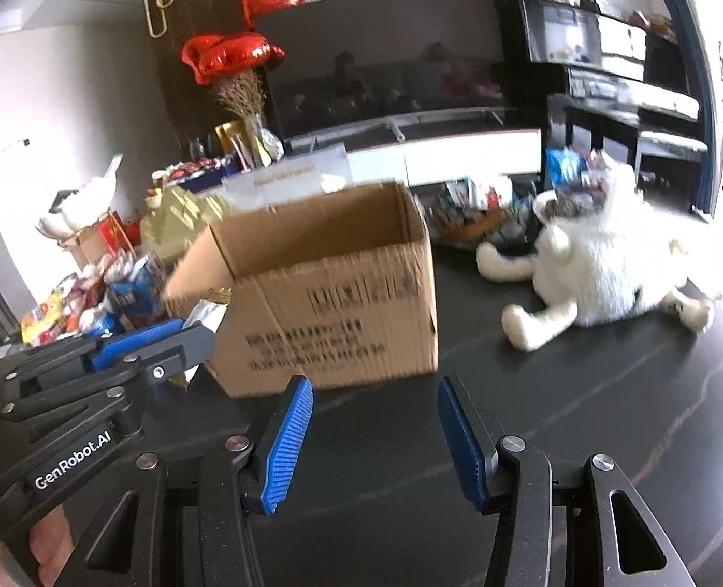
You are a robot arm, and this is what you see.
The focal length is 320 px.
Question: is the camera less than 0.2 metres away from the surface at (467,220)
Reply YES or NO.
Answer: NO

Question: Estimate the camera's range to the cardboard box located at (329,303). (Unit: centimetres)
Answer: I'd say 24.3 centimetres.

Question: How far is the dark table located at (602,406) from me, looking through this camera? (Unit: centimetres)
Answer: Somewhere near 22.6 centimetres.

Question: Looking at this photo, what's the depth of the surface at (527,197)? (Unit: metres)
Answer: Maybe 0.415 metres.

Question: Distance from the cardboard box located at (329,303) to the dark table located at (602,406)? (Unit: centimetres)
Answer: Somewhere around 27.4 centimetres.

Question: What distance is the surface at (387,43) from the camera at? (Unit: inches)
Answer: I'd estimate 46.3 inches.

